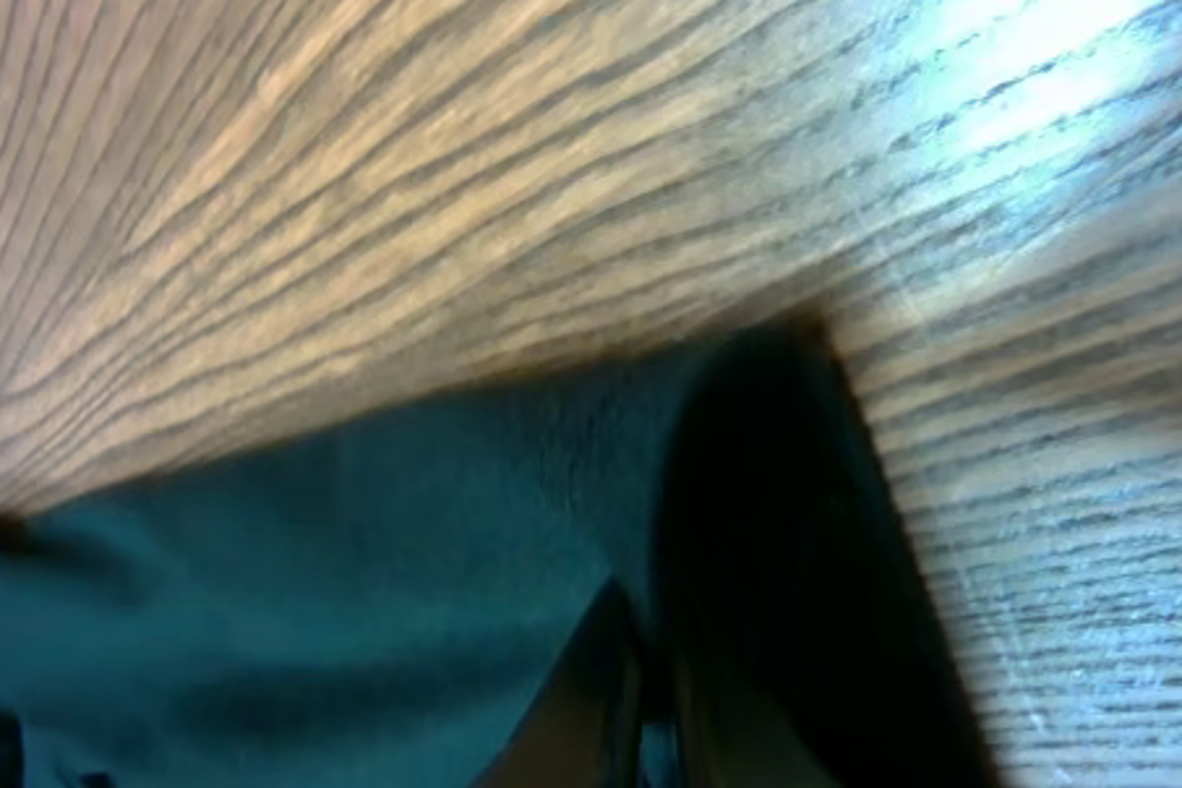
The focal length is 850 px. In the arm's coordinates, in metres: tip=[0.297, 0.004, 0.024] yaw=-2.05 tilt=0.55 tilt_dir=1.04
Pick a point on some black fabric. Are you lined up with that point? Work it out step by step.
Black fabric: at (283, 617)
Where the gripper would land: (771, 490)
Error right in the picture ≈ -0.132 m
Error up in the picture ≈ -0.088 m
Picture right, in the arm's axes = (cos(yaw), sin(yaw)) = (cos(-2.05), sin(-2.05)) = (-0.461, -0.887)
Picture up, in the arm's axes = (-sin(yaw), cos(yaw)) = (0.887, -0.461)
Move = error right × picture right + error up × picture up = -0.132 × (-0.461, -0.887) + (-0.088) × (0.887, -0.461) = (-0.017, 0.158) m
New position = tip + move = (0.297, 0.004) + (-0.017, 0.158) = (0.280, 0.162) m
Distance to move = √((-0.017)² + 0.158²) = 0.159 m
Lined up (within 0.02 m)? 0.159 ≥ 0.02, so no
